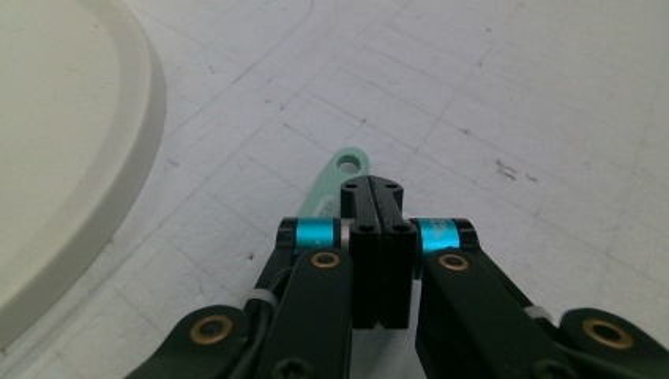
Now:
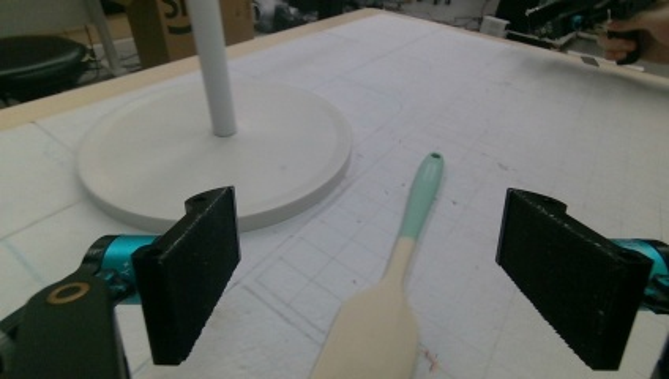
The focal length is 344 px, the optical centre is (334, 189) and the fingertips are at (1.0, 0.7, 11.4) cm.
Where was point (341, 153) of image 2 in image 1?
[104, 171]
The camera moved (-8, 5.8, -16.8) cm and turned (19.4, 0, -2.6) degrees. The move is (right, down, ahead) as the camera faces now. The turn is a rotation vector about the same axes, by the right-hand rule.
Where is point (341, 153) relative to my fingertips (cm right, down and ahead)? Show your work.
Same point in image 1: (104, 171)
Lens distortion: small
Corrected for the turn = (104, 171) rotated by (-19.4, 0, 2.6) degrees = (94, 279)
Disparity in x = 94 − 341 = -247 px
Pixels from centre = 94 − 334 = -240 px
Depth = (focal length × move right − pixels from centre × move ahead) / disparity = (344 × (-8) − (-240) × (-16.8)) / (-247) = (-2752 − 4032) / (-247) = -6784 / (-247) = 27.5 cm
Right of the camera = (x − centre x) × depth / focal length = (341 − 334) × 27.5 / 344 = 0.6 cm
Down from the camera = (y − centre y) × depth / focal length = (153 − 189) × 27.5 / 344 = -2.9 cm
From the fingertips = (right, down, depth) − fingertips = (0.6, -2.9, 27.5) − (1.0, 0.7, 11.4) = (-0.4, -3.6, 16.1) cm
If I closed now, would that point be between the fingertips? no
